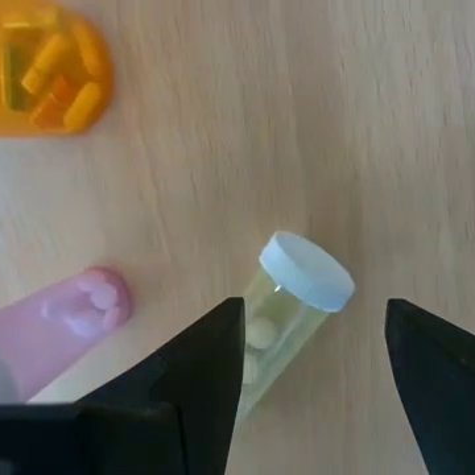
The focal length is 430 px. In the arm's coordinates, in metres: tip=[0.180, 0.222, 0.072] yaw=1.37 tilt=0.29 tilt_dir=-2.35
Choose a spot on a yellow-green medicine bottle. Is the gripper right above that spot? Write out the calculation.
Yellow-green medicine bottle: at (277, 323)
Spot straight below the gripper: (318, 314)
Gap right in the image: about -0.015 m
Gap up in the image: about -0.010 m
Image right, in the arm's axes = (cos(yaw), sin(yaw)) = (cos(1.37), sin(1.37)) = (0.199, 0.980)
Image up, in the arm's axes = (-sin(yaw), cos(yaw)) = (-0.980, 0.199)
Move = gap right * image right + gap up * image up = -0.015 * (0.199, 0.980) + (-0.010) * (-0.980, 0.199) = (0.007, -0.017) m
New position = tip + move = (0.180, 0.222) + (0.007, -0.017) = (0.187, 0.205) m
Length of the move = sqrt(0.007^2 + (-0.017)^2) = 0.018 m
Lined up (within 0.02 m)? 0.018 < 0.02, so yes
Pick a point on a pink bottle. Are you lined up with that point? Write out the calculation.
Pink bottle: at (37, 329)
Spot straight below the gripper: (318, 314)
Gap right in the image: about -0.064 m
Gap up in the image: about -0.001 m
Image right, in the arm's axes = (cos(yaw), sin(yaw)) = (cos(1.37), sin(1.37)) = (0.199, 0.980)
Image up, in the arm's axes = (-sin(yaw), cos(yaw)) = (-0.980, 0.199)
Move = gap right * image right + gap up * image up = -0.064 * (0.199, 0.980) + (-0.001) * (-0.980, 0.199) = (-0.012, -0.063) m
New position = tip + move = (0.180, 0.222) + (-0.012, -0.063) = (0.168, 0.159) m
Length of the move = sqrt((-0.012)^2 + (-0.063)^2) = 0.064 m
Lined up (within 0.02 m)? 0.064 >= 0.02, so no
